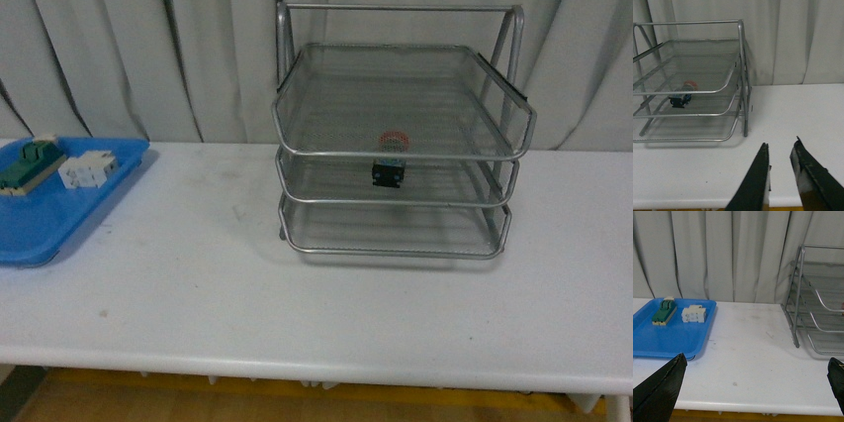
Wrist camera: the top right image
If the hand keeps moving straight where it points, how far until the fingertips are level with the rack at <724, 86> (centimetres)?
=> 26.9 cm
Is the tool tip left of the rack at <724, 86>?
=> no
